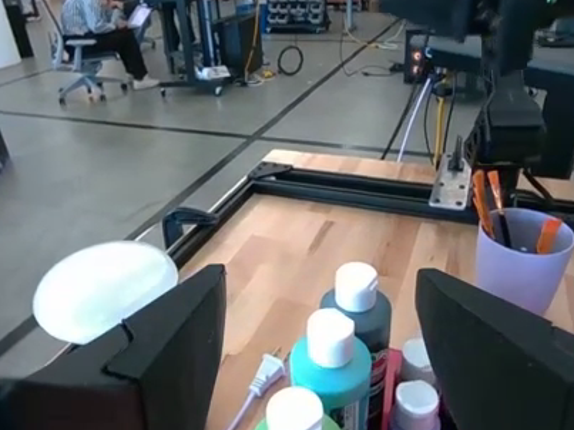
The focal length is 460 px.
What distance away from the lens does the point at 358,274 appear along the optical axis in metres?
0.306

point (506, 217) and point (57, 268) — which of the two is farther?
point (506, 217)

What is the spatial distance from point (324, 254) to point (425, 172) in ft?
0.891

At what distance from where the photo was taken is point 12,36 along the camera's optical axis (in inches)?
206.36

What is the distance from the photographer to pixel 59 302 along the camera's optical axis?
28.7 cm

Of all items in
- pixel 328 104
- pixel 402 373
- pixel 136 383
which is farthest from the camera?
pixel 328 104

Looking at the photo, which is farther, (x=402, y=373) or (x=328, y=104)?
(x=328, y=104)

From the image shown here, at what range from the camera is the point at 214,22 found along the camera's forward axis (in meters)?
4.299

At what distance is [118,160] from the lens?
3.124m

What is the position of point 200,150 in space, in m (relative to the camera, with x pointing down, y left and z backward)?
(-0.451, 0.604, -3.195)

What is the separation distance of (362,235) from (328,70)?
4.407 metres

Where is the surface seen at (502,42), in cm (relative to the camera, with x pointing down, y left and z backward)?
(-12.6, -15.7, -33.4)

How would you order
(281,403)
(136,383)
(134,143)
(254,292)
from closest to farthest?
(136,383)
(281,403)
(254,292)
(134,143)

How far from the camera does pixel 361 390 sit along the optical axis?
270 millimetres

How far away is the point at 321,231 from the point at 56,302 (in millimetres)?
419

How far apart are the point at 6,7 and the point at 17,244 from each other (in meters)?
4.350

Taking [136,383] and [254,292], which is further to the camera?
[254,292]

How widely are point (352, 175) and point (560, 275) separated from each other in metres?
0.410

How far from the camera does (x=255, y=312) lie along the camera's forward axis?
521 mm

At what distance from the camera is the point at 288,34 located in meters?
5.785

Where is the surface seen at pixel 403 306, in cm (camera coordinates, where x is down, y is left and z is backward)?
(10.2, -12.9, -51.6)

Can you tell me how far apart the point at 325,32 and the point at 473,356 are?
6258 millimetres

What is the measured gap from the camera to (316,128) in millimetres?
3392
